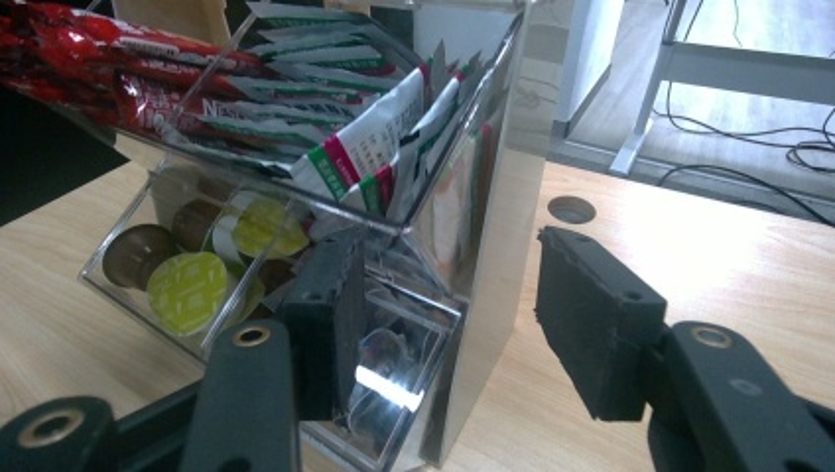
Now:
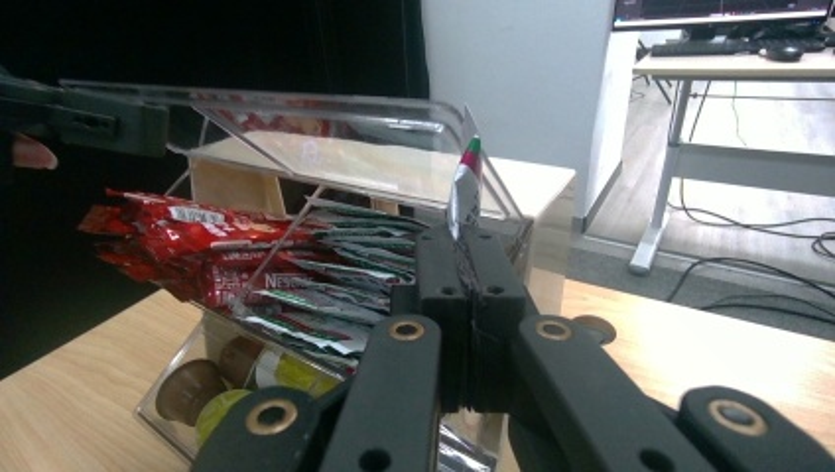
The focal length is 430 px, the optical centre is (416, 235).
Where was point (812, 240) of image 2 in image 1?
[787, 150]
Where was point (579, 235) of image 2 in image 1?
[561, 140]
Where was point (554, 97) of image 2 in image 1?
out of view
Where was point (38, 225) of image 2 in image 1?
out of view
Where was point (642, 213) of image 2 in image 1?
[626, 119]
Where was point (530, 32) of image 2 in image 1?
out of view
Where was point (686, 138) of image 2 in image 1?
[681, 37]
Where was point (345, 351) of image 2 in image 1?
[295, 170]
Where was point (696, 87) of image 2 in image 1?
out of view
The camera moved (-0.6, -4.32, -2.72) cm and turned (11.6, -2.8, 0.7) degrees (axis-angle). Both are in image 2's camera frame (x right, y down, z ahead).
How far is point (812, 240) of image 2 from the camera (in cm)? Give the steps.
Same point in image 1: (787, 150)
Lens distortion: small
Corrected for the turn = (787, 150) rotated by (-11.6, 2.8, -0.7) degrees = (816, 232)
Parallax in y = 232 − 240 = -8 px, too small to triangulate
Estimated depth ≈ 173.4 cm
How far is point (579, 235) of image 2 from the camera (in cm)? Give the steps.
Same point in image 1: (561, 140)
Lens distortion: small
Corrected for the turn = (561, 140) rotated by (-11.6, 2.8, -0.7) degrees = (580, 226)
Parallax in y = 226 − 235 = -9 px, too small to triangulate
Estimated depth ≈ 188.3 cm
